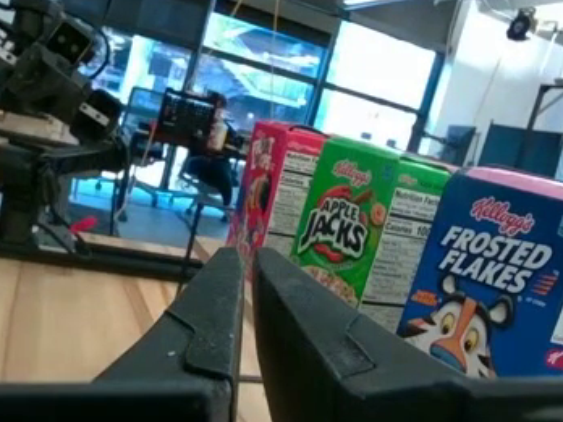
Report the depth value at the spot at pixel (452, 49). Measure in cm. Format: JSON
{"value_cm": 464.5}
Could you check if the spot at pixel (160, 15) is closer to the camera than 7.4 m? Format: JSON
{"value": true}
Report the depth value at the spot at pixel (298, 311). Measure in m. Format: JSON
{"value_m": 0.079}
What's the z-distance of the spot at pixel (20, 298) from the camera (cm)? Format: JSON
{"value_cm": 50.3}
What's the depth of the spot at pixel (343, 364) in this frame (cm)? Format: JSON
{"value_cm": 6.5}
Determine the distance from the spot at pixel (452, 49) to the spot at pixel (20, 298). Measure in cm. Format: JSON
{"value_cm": 470.7}
